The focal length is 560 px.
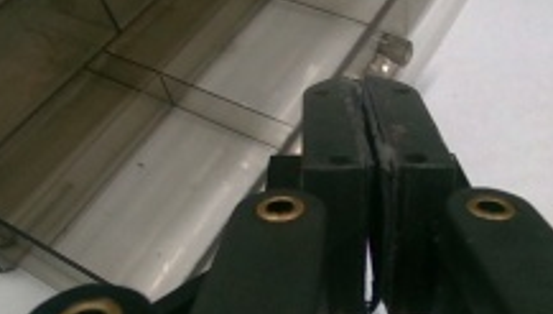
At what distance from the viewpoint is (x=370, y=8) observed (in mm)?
238

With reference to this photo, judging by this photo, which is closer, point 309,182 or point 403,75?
point 309,182

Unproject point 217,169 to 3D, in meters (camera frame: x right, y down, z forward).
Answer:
(-0.020, 0.005, 0.200)

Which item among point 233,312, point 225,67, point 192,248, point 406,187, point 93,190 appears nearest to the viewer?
point 233,312

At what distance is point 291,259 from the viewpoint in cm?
6.7

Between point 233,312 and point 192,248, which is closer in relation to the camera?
point 233,312

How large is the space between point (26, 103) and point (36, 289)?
0.197ft

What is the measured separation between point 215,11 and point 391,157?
18.3 cm

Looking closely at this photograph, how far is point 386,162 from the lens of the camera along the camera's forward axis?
0.084 meters

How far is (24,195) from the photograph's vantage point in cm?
20.8

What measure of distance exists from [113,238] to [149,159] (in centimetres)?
3.3

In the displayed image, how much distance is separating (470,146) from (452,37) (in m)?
0.057

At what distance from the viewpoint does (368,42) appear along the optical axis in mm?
188

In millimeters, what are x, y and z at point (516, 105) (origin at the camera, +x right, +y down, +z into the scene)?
(87, -19, 195)

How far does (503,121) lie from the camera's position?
0.628ft

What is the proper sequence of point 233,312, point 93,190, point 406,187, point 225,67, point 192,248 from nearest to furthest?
point 233,312
point 406,187
point 192,248
point 93,190
point 225,67

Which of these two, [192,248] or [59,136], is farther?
[59,136]

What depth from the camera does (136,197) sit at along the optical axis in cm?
20.0

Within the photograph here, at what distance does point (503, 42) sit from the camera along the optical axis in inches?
8.43

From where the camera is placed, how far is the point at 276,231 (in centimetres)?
7.2

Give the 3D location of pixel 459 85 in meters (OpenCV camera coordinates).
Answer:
(0.070, -0.027, 0.205)

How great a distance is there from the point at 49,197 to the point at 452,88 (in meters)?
0.153

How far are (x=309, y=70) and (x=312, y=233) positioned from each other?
0.518 feet
